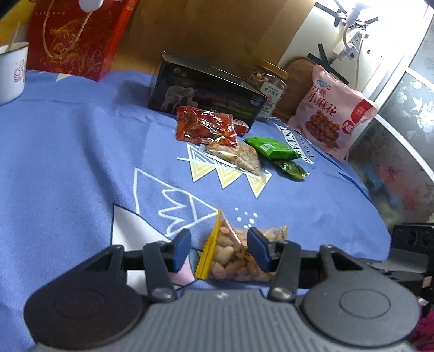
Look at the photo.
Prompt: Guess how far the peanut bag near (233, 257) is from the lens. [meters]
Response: 0.148 meters

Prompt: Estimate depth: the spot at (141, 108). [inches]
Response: 10.9 inches

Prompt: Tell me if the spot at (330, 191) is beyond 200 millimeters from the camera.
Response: Yep

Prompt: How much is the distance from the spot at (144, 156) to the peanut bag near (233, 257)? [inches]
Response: 5.7 inches

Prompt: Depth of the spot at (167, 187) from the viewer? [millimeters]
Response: 198 millimeters

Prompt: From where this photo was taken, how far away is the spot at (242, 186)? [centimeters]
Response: 25.7 centimeters

